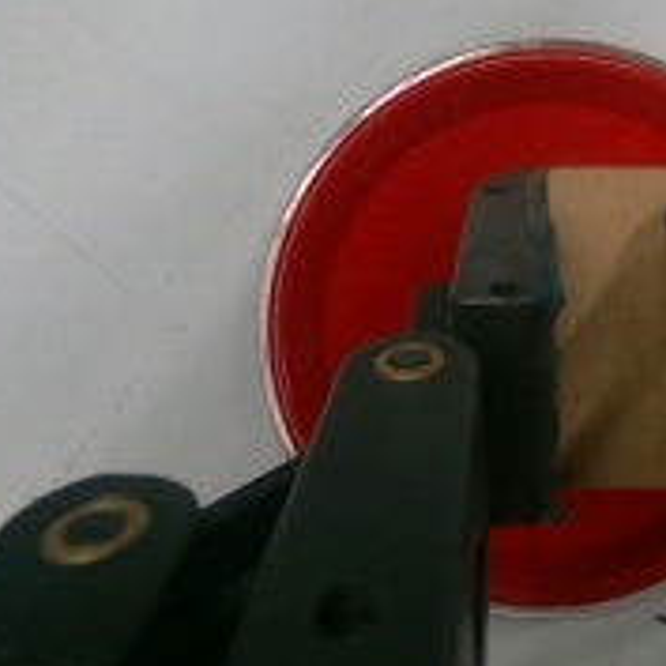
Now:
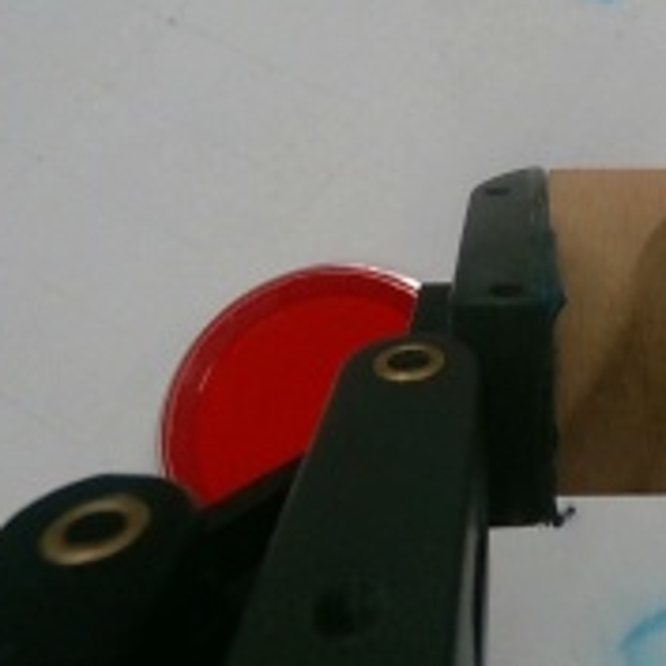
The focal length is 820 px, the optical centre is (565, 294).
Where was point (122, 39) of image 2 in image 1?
out of view
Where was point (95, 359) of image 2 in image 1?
[152, 150]
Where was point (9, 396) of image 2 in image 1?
[19, 195]
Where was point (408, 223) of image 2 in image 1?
out of view
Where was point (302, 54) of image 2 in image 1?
out of view
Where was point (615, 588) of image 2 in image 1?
out of view
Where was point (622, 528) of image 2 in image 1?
out of view
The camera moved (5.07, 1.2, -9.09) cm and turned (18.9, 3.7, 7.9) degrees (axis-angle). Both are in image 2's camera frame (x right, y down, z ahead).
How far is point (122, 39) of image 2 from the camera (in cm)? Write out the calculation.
In image 1: out of view, so can't triangulate
Depth by eye ≈ 26.0 cm
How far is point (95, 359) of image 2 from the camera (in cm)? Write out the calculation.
In image 1: (152, 150)
Lens distortion: small
Corrected for the turn = (152, 150) rotated by (-18.9, -3.7, -7.9) degrees = (82, 487)
Shift in y = 487 − 359 = 128 px
Pixels from centre = 487 − 294 = 193 px
Depth = (focal length × move down − pixels from centre × move ahead) ÷ shift = (820 × 1.2 − 193 × (-9.09)) ÷ 128 = (984 − (-1754.37)) ÷ 128 = 2738.37 ÷ 128 = 21.4 cm
